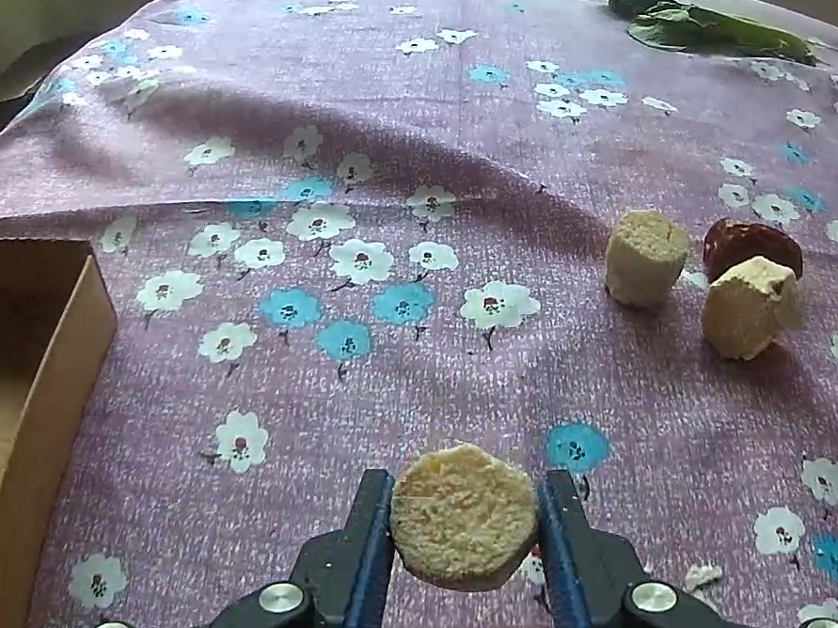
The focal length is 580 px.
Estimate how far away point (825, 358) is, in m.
0.20
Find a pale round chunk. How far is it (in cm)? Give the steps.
Location: (463, 518)
Opposite edges: (392, 514), (538, 522)
Size in the image = √((538 - 392)² + (522 - 514)²) = 146 px
Physical size ≈ 2.8 cm
Distance = focal length · physical size / size in the image = 580 · 2.8 / 146 = 11.1 cm
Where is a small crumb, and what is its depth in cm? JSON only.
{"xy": [703, 574], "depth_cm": 14.8}
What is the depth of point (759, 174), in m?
0.28
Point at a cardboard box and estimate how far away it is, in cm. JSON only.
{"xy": [28, 361], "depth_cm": 17.3}
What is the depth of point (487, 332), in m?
0.20
